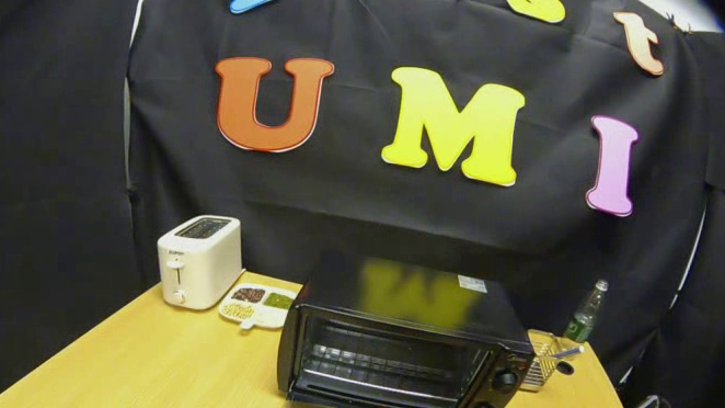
<question>how far is it point x=75, y=268 to point x=345, y=320
(in inches) Digits only.</question>
<answer>30.2</answer>
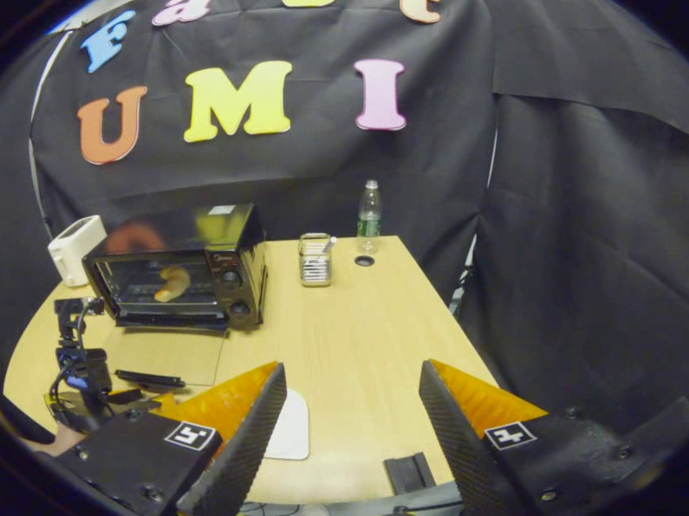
<question>how far is it point x=439, y=281 to point x=324, y=364
(in inches) Digits only.</question>
<answer>34.4</answer>
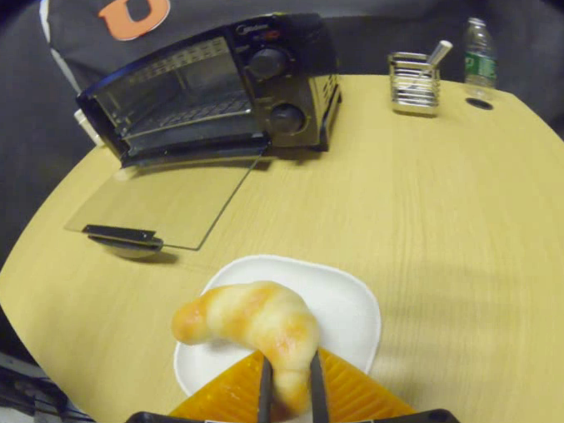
<question>how far is it point x=245, y=222 to point x=348, y=258
(in inches) Digits only.</question>
<answer>4.2</answer>
